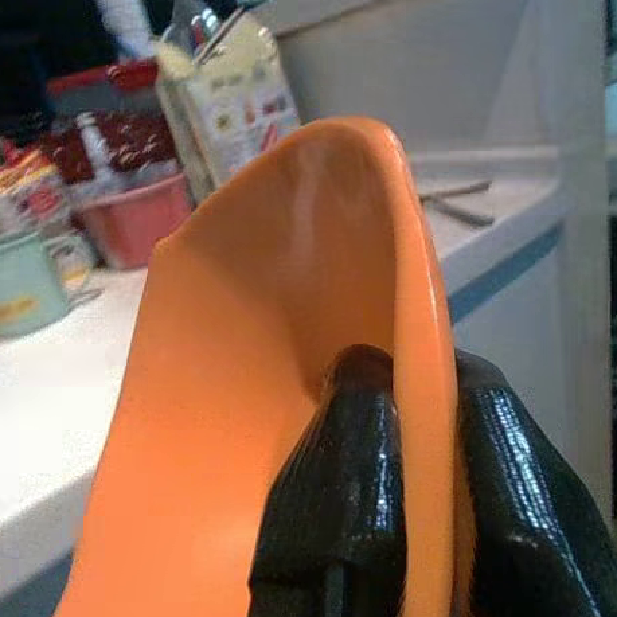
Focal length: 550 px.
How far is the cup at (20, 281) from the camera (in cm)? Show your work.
Actual size ≈ 8.9 cm
Edges: (5, 235), (36, 328)
Size in pixels = sqrt((36 - 5)^2 + (328 - 235)^2) = 98 px
Distance from the camera = focal length * actual size / size in pixels = 550 * 8.9 / 98 = 49.9 cm
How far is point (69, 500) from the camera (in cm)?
25.0
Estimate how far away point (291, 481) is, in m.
0.065
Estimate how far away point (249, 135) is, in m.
0.640
